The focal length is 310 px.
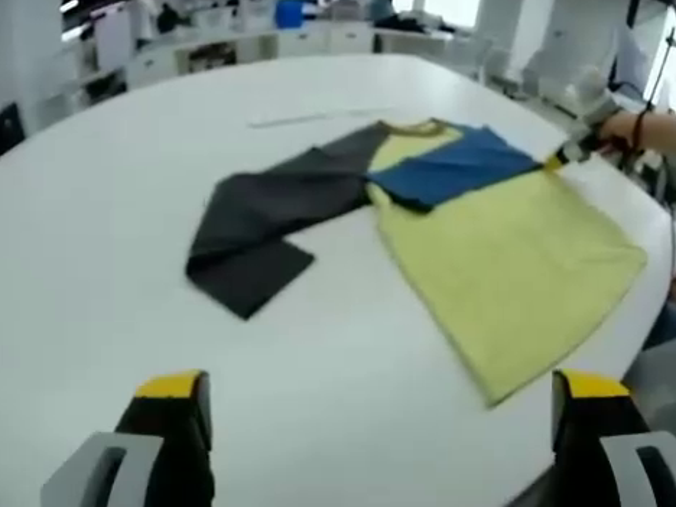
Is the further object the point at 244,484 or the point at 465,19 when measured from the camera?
the point at 465,19

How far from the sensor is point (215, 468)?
151 millimetres

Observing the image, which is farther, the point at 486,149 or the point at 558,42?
the point at 558,42

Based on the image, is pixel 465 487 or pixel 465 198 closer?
pixel 465 487

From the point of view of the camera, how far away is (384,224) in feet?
1.00

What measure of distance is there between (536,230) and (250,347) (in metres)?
0.33

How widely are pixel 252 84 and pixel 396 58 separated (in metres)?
0.61

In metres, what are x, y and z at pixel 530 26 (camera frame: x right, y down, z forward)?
(2.460, -3.075, 2.656)

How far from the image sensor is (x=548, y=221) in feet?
1.06

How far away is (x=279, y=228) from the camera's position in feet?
0.98

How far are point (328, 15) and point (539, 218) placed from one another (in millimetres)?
4732

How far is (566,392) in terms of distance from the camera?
76 mm

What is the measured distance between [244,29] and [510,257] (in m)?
2.48

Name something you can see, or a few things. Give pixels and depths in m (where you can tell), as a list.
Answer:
- white round table (78, 282)
- blue sleeve (461, 166): 0.388 m
- dark grey sleeve (266, 217): 0.307 m

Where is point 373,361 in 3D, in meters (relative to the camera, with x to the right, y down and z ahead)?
(0.024, 0.077, 0.209)

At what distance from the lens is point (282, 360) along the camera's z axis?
0.21 m

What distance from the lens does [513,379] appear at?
19.1 centimetres

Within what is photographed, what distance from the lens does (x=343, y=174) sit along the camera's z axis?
365mm
